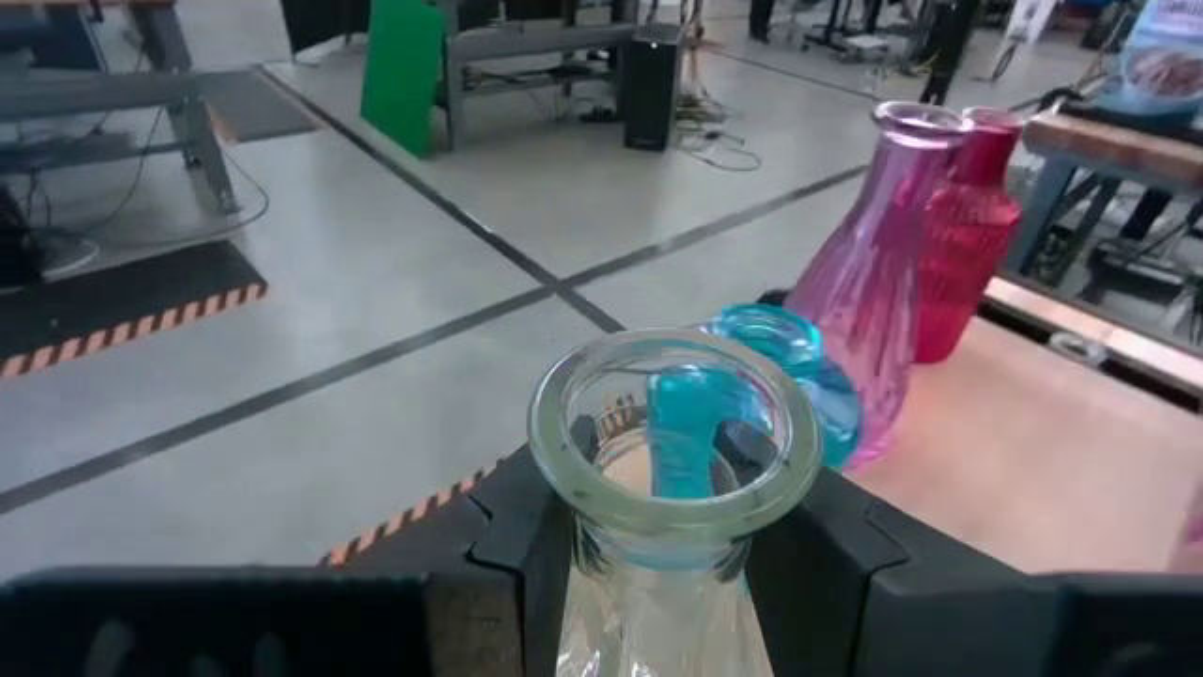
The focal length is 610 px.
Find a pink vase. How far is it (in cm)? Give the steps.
Location: (854, 294)
Edges: (808, 266), (916, 291)
Span in pixels = √((916 − 808)² + (291 − 266)²) = 111 px
Actual span ≈ 4.2 cm
Depth = focal length × actual span ÷ span in pixels = 610 × 4.2 ÷ 111 = 23.1 cm
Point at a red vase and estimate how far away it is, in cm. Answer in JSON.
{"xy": [970, 217], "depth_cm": 29.1}
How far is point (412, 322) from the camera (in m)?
2.04
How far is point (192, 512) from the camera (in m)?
1.40
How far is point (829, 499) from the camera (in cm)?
7.5
